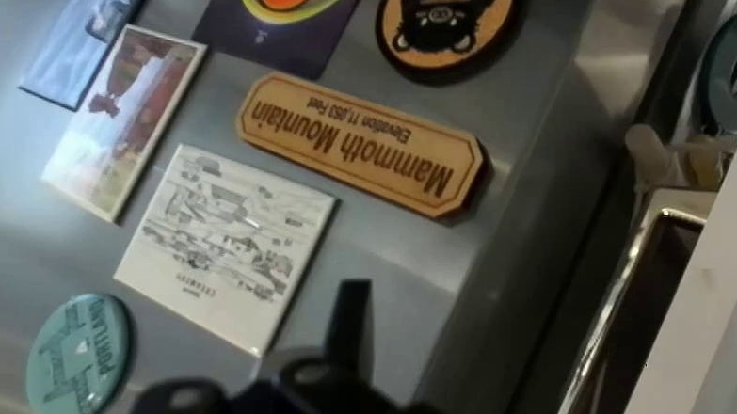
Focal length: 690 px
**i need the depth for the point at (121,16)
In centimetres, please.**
37.9

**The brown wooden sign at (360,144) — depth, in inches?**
9.9

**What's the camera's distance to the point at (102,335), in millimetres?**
288

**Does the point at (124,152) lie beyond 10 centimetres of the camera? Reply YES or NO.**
YES

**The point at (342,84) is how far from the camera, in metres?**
0.280

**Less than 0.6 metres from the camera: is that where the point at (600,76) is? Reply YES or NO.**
YES

